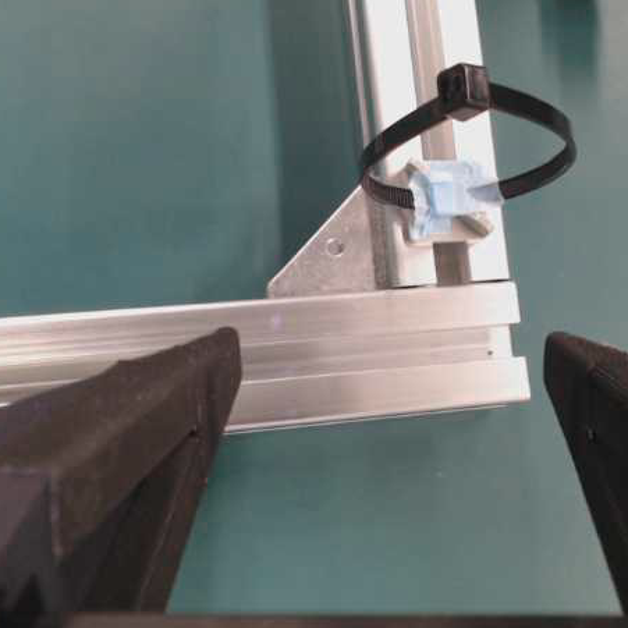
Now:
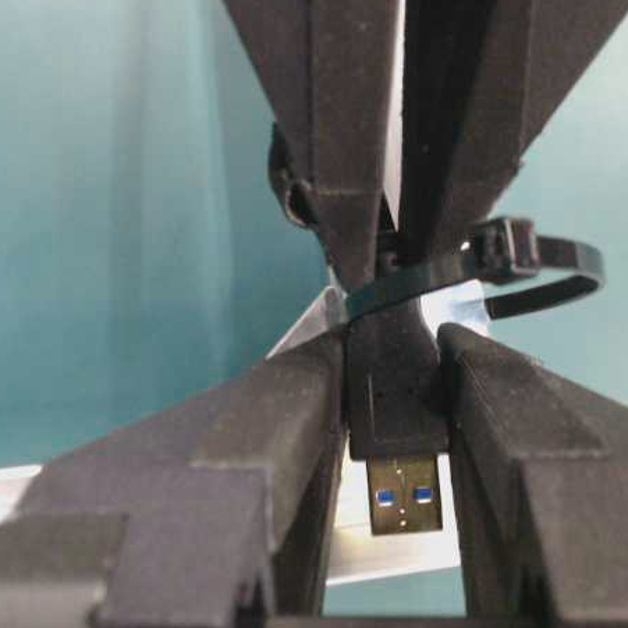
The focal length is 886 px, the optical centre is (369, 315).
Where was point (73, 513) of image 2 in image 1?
on the gripper
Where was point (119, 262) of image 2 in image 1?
[191, 164]
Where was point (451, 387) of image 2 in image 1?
moved
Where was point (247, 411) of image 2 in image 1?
on the gripper
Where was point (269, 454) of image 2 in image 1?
on the gripper
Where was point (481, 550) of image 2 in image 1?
on the gripper
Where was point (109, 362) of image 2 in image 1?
[182, 247]
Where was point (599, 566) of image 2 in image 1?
on the gripper
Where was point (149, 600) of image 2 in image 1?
on the gripper
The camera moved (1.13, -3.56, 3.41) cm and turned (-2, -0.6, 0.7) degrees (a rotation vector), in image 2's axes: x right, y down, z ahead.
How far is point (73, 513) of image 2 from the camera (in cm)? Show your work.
Match in image 1: it moves with the camera, so can't triangulate
Estimated depth ≈ 8.7 cm
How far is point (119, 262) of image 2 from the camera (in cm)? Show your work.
Match in image 1: (191, 164)
Lens distortion: small
Without the rotation = (191, 164) rotated by (2, 0.6, -0.7) degrees = (197, 134)
Disparity in y = 134 − 262 = -128 px
Pixels from centre = 134 − 315 = -181 px
Depth = (focal length × move down − pixels from centre × move ahead) / disparity = (886 × (-3.56) − (-181) × 3.41) / (-128) = (-3154.16 − (-617.21)) / (-128) = -2536.95 / (-128) = 19.8 cm
